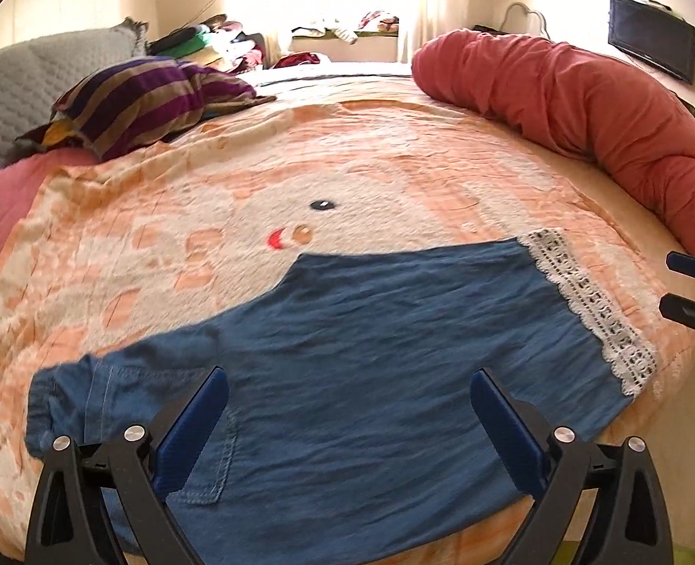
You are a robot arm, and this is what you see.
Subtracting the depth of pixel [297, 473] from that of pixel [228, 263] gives fifteen centimetres.
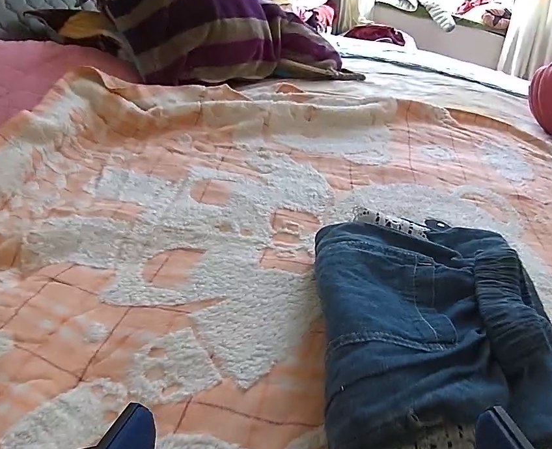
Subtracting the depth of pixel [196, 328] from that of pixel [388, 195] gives eighteen centimetres.
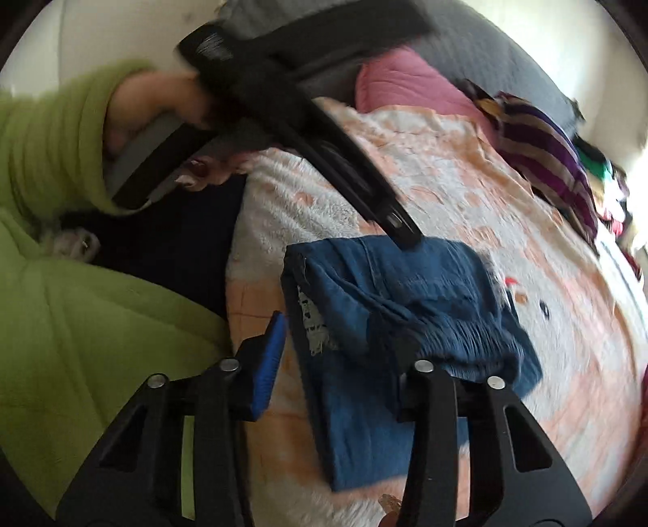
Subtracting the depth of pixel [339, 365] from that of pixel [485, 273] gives six centimetres.
